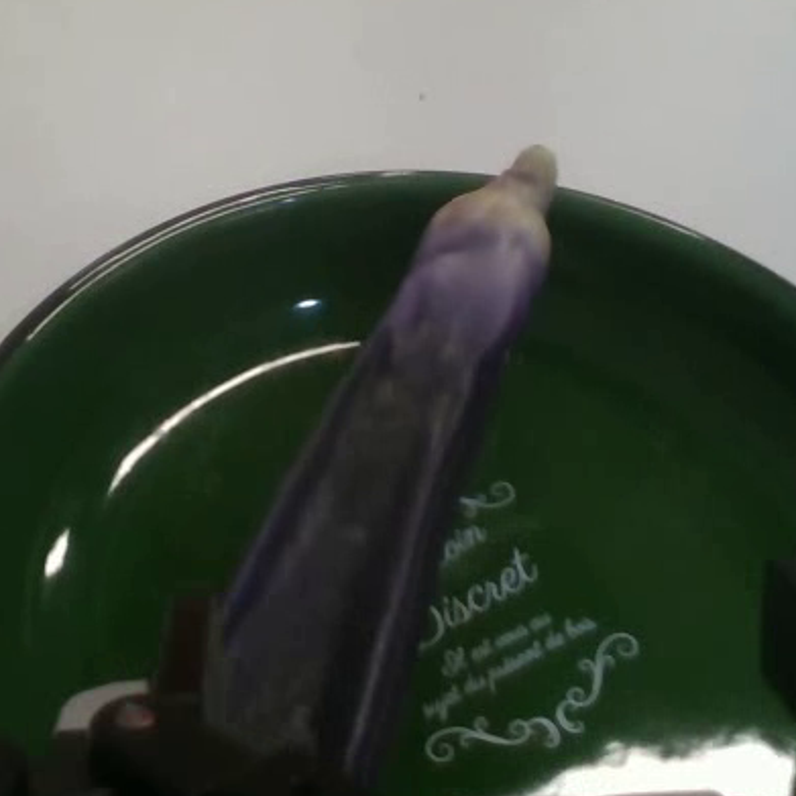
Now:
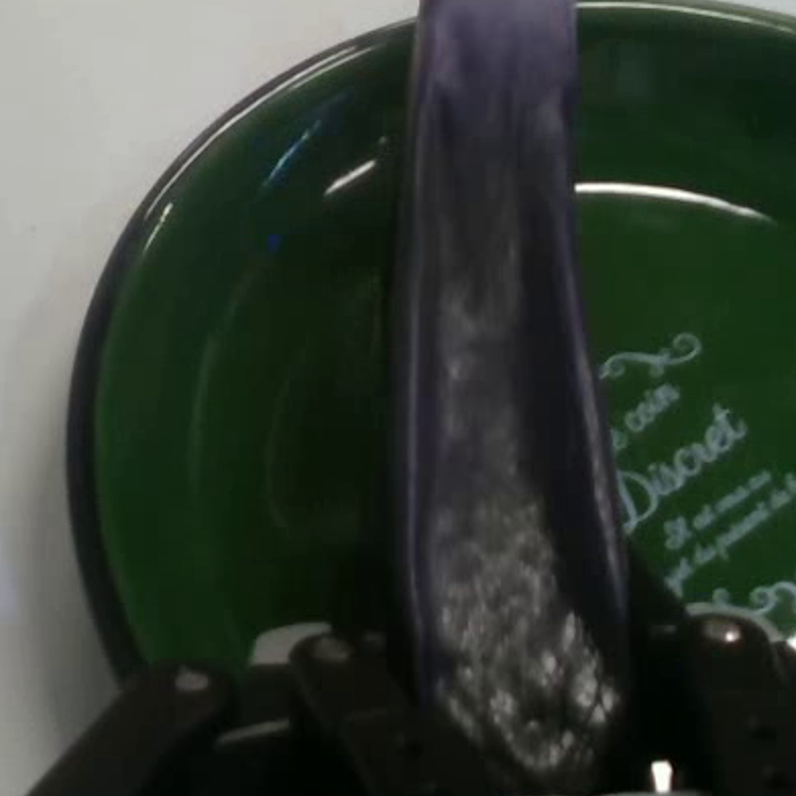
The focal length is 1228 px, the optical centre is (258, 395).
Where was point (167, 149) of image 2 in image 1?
[81, 268]
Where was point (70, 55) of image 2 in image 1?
out of view
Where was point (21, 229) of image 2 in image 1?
out of view
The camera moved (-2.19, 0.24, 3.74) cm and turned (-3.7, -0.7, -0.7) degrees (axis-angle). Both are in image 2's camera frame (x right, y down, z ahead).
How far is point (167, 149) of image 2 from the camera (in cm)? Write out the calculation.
In image 1: (81, 268)
Lens distortion: small
With the camera's turn undone = (81, 268) rotated by (3.7, 0.7, 0.7) degrees = (97, 185)
Parallax in x = 97 − 167 = -70 px
Pixels from centre = 97 − 258 = -161 px
Depth = (focal length × move right − pixels from centre × move ahead) / parallax = (1228 × (-2.19) − (-161) × 3.74) / (-70) = (-2689.32 − (-602.14)) / (-70) = -2087.18 / (-70) = 29.8 cm
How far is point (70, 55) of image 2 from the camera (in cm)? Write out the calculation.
In image 1: out of view, so can't triangulate
Depth by eye ≈ 31.2 cm
